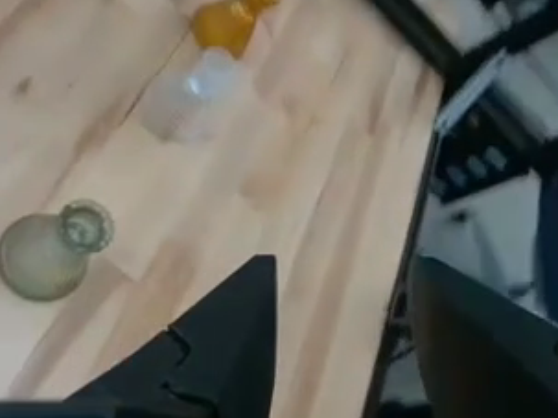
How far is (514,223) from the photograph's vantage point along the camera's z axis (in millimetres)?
2264

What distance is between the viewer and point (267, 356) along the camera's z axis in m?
0.091

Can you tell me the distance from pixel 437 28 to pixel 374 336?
464mm

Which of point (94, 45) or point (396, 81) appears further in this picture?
point (396, 81)

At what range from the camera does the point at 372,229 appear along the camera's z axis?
0.684 meters

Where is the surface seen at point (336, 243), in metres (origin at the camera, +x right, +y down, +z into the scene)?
(0.062, 0.037, 0.643)

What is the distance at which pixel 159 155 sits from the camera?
20.63 inches

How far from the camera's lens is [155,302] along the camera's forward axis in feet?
1.635

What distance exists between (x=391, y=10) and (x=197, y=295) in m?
0.489

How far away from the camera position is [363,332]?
0.645 meters

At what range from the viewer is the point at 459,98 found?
84.1 cm

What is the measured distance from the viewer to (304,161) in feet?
2.085

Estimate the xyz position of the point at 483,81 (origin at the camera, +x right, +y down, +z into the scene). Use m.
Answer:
(0.301, -0.187, 0.860)

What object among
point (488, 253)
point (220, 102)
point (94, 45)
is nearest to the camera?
point (94, 45)

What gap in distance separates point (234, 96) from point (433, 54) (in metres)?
0.377

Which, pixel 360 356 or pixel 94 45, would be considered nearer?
pixel 94 45

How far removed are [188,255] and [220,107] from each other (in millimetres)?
150

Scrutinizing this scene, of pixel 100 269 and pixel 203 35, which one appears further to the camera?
pixel 203 35

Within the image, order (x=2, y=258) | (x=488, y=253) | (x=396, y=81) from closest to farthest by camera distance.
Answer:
1. (x=2, y=258)
2. (x=396, y=81)
3. (x=488, y=253)

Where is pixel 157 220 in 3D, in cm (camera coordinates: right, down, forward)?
(-10.3, 0.9, 51.2)

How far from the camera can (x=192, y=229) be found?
53.3 cm

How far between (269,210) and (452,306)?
0.509 m

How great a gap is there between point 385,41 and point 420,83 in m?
0.079
